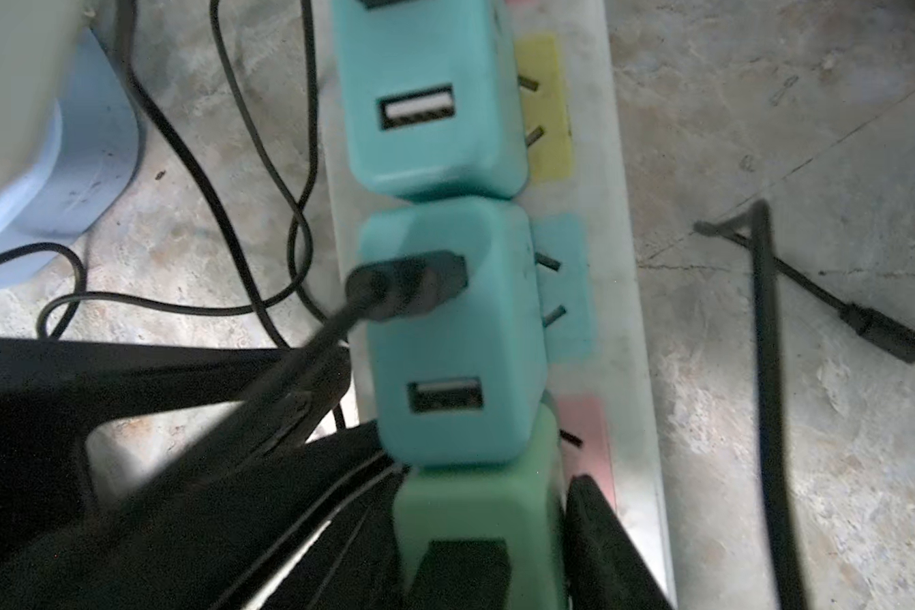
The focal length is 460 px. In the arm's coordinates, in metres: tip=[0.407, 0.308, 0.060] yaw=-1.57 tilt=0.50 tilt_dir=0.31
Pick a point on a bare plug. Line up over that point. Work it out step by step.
Bare plug: at (877, 333)
Spot straight below the gripper: (483, 502)
Offset right in the picture: about 0.103 m
Offset up in the picture: about 0.027 m
Picture right, in the arm's axes = (cos(yaw), sin(yaw)) = (cos(-1.57), sin(-1.57)) = (0.001, -1.000)
Picture up, in the arm's axes = (-sin(yaw), cos(yaw)) = (1.000, 0.001)
Move = offset right * picture right + offset up * picture up = 0.103 * (0.001, -1.000) + 0.027 * (1.000, 0.001) = (0.027, -0.103) m
Target = tip + move = (0.407, 0.308) + (0.027, -0.103) = (0.434, 0.205) m
Length of the move = sqrt(0.027^2 + (-0.103)^2) = 0.106 m
Lined up already (within 0.02 m)? 0.106 >= 0.02, so no
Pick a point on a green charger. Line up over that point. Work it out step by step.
Green charger: at (480, 514)
Spot straight below the gripper: (483, 502)
Offset right in the picture: about 0.003 m
Offset up in the picture: about 0.010 m, after correcting for the viewing angle (in raw pixels, the point is below the landing spot)
Picture right, in the arm's axes = (cos(yaw), sin(yaw)) = (cos(-1.57), sin(-1.57)) = (0.001, -1.000)
Picture up, in the arm's axes = (-sin(yaw), cos(yaw)) = (1.000, 0.001)
Move = offset right * picture right + offset up * picture up = 0.003 * (0.001, -1.000) + 0.010 * (1.000, 0.001) = (0.010, -0.003) m
Target = tip + move = (0.407, 0.308) + (0.010, -0.003) = (0.417, 0.305) m
Length of the move = sqrt(0.010^2 + (-0.003)^2) = 0.010 m
Lined up already (within 0.02 m)? 0.010 < 0.02, so yes
